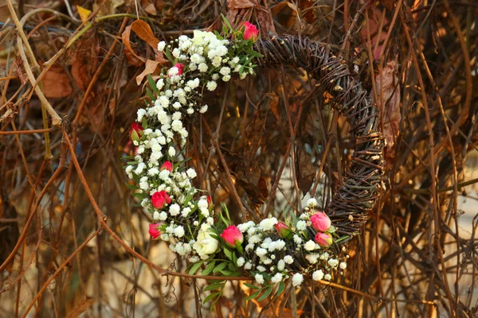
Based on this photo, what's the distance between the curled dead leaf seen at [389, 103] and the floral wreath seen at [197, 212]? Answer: 28 cm.
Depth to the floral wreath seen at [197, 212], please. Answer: 101 cm.
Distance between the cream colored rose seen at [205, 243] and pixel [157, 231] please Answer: 6 cm.
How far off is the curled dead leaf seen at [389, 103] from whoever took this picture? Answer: 110 cm.
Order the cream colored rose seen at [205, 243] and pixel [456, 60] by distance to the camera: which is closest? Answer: The cream colored rose seen at [205, 243].
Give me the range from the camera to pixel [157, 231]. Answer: 100 cm.
